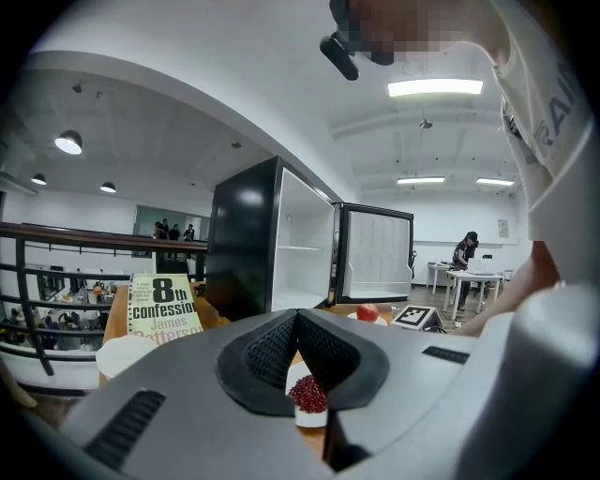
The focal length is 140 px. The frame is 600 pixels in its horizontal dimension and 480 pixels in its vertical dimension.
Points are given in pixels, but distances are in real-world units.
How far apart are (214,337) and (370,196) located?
546.9 centimetres

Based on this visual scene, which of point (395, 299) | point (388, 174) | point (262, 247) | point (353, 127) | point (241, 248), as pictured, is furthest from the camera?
point (388, 174)

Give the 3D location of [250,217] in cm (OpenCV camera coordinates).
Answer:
(-11.5, -5.6, 34.6)

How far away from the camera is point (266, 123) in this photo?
124.9 cm

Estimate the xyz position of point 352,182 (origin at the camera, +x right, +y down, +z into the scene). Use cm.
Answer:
(166.8, -171.2, 385.5)

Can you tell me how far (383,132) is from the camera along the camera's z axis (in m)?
2.28

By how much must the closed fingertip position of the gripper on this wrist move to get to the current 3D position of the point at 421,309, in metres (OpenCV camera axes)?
(0.227, 0.078, 0.089)

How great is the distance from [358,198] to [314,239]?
4.52 metres

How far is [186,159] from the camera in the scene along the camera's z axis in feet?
9.15

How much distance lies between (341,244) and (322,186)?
7.139 feet

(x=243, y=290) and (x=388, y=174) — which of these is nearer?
(x=243, y=290)

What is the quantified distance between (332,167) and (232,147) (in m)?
2.18

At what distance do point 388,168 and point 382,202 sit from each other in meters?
1.23

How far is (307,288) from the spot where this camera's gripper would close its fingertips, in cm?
58.7

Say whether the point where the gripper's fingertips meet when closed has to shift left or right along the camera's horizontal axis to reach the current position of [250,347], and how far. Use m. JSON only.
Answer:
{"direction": "left", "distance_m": 0.031}

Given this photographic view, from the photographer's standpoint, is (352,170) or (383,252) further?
(352,170)

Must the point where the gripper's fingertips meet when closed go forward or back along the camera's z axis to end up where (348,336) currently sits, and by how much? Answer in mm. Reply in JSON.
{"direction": "back", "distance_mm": 46}

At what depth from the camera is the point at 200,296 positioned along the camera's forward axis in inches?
21.42

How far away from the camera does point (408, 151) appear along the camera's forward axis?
2.57 m

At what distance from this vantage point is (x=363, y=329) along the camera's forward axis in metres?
0.07

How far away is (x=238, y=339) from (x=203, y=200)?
5.73 m

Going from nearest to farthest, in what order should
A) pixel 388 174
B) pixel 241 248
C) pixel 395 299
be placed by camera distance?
pixel 241 248
pixel 395 299
pixel 388 174

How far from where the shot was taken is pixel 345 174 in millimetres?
3325

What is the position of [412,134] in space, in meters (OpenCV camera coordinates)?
(2.426, -2.224, 2.061)

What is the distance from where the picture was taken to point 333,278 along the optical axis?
62.7 centimetres

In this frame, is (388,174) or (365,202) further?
(365,202)

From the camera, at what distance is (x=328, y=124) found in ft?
8.03
